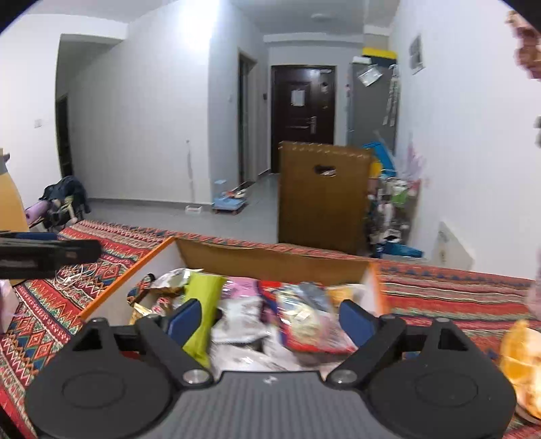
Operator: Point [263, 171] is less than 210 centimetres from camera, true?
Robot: No
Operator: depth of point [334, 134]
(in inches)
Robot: The camera is 161.1 inches from point [334, 134].
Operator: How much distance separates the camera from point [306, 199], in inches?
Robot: Depth: 41.0 inches.
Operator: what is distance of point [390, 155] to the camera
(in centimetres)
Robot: Somewhere near 201.6 centimetres.
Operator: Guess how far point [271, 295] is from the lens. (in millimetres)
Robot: 314 millimetres from the camera.
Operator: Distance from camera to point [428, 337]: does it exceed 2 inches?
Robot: Yes
